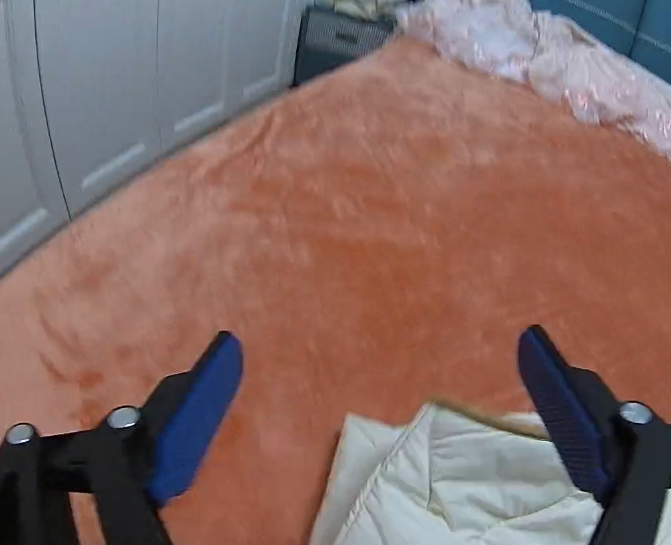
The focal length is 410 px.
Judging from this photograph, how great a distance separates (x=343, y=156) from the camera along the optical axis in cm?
58.8

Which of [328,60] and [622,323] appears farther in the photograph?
[328,60]

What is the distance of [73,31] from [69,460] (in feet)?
3.407

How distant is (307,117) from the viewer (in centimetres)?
65.2

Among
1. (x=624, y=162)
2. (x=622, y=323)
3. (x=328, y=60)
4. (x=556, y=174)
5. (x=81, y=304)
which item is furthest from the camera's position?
(x=328, y=60)

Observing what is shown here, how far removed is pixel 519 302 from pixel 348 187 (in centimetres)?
26.3

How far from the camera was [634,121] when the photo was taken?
38.47 inches

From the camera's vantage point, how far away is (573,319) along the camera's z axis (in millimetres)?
423

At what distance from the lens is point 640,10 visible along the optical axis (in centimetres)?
105.2

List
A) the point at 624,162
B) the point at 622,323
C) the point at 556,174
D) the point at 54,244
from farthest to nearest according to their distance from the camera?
1. the point at 624,162
2. the point at 556,174
3. the point at 622,323
4. the point at 54,244

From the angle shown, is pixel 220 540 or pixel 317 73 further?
pixel 317 73

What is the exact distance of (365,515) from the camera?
24.1cm

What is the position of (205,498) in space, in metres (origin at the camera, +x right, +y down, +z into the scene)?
(-0.093, 0.160, 0.246)

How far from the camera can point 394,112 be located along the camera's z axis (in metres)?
0.738

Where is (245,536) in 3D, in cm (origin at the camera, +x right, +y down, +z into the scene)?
(-6.5, 18.1, 23.2)

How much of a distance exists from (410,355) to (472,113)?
67.3 centimetres

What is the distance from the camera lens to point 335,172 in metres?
0.555

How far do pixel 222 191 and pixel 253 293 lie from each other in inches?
6.33

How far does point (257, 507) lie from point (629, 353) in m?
0.429

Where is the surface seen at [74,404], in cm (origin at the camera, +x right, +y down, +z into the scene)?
(-20.7, 11.0, 26.4)

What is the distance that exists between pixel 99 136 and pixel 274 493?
1.058 m

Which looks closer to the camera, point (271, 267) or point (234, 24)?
point (271, 267)

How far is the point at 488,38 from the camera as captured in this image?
3.550 feet
